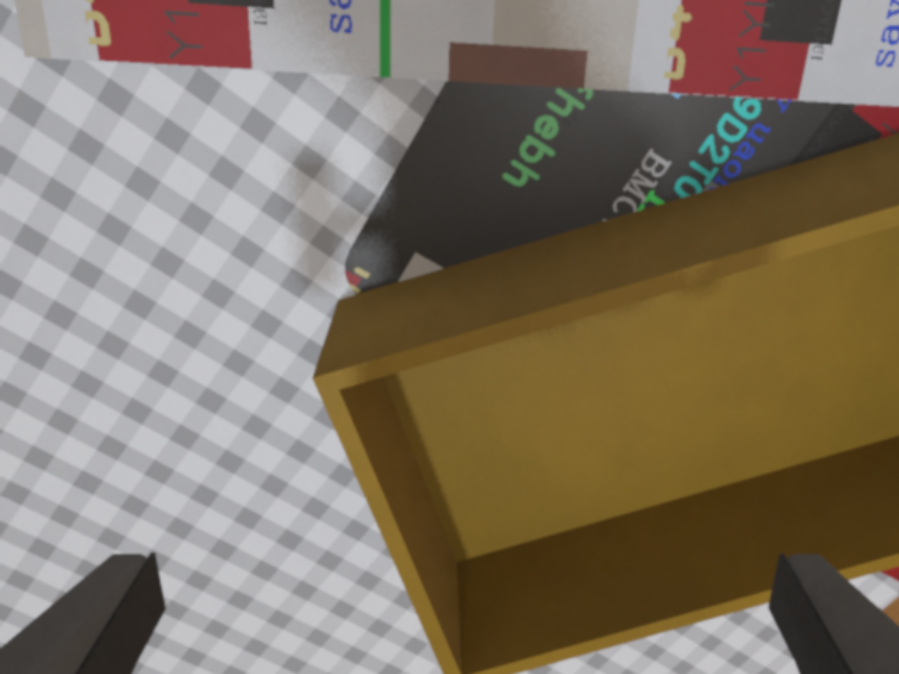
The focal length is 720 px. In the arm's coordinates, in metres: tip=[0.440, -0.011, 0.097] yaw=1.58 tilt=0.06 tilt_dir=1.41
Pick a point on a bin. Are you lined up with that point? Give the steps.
Bin: pixel (687, 402)
Spot straight below the gripper: (455, 343)
Gap right in the image: about 0.095 m
Gap up in the image: about -0.055 m
Image right, in the arm's axes = (cos(yaw), sin(yaw)) = (cos(1.58), sin(1.58)) = (-0.009, 1.000)
Image up, in the arm's axes = (-sin(yaw), cos(yaw)) = (-1.000, -0.009)
Move = gap right * image right + gap up * image up = 0.095 * (-0.009, 1.000) + (-0.055) * (-1.000, -0.009) = (0.054, 0.095) m
Goal = tip + move = (0.440, -0.011) + (0.054, 0.095) = (0.494, 0.084) m
Distance to move = sqrt(0.054^2 + 0.095^2) = 0.109 m
Lined up (within 0.02 m)? 0.109 >= 0.02, so no
